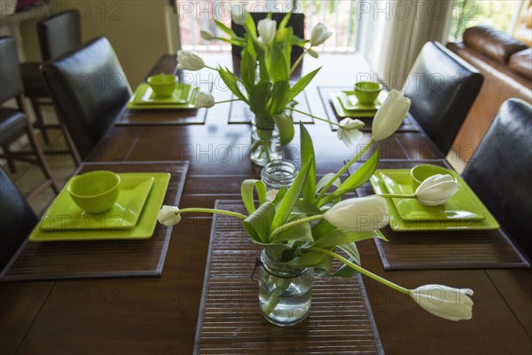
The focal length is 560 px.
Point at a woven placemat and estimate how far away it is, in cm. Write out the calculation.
Pixel: (443, 243)
Opposite edges: (356, 192), (528, 266)
Span in pixels = √((528 - 356)² + (266 - 192)²) = 187 px
True span ≈ 39.8 cm
Depth = focal length × true span / span in pixels = 560 × 39.8 / 187 = 119.2 cm
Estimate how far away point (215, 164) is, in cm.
150.8
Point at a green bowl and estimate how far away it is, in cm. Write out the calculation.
Pixel: (95, 191)
Opposite edges: (70, 194), (119, 186)
Span in pixels = √((119 - 70)² + (194 - 186)²) = 50 px
True span ≈ 11.1 cm
Depth = focal length × true span / span in pixels = 560 × 11.1 / 50 = 124.3 cm
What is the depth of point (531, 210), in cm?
131.4
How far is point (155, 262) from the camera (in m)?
1.156
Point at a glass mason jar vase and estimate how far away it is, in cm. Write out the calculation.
Pixel: (284, 292)
Opposite edges: (265, 249), (293, 325)
Span in pixels = √((293 - 265)² + (325 - 249)²) = 81 px
True span ≈ 14.1 cm
Depth = focal length × true span / span in pixels = 560 × 14.1 / 81 = 97.5 cm
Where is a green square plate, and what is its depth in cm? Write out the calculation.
Pixel: (118, 234)
Opposite edges: (29, 240), (164, 195)
Span in pixels = √((164 - 29)² + (240 - 195)²) = 142 px
True span ≈ 31.0 cm
Depth = focal length × true span / span in pixels = 560 × 31.0 / 142 = 122.3 cm
